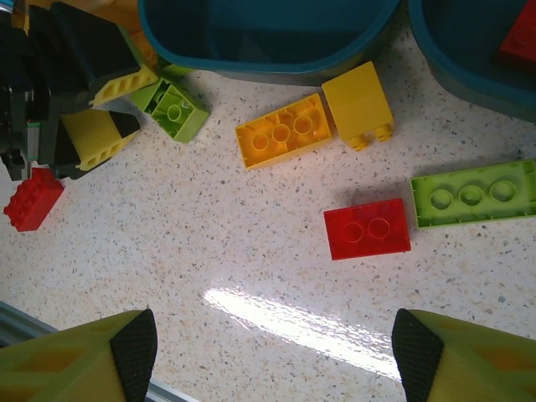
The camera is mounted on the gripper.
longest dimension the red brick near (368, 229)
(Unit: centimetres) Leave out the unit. 4.7
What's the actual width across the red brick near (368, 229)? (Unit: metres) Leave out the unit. 0.032
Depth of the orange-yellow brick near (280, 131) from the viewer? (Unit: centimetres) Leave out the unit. 22.3
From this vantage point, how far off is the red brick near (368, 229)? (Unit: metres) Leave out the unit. 0.201
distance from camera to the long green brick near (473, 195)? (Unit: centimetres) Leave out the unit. 18.9
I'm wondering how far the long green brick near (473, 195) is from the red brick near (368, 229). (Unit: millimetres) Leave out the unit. 62
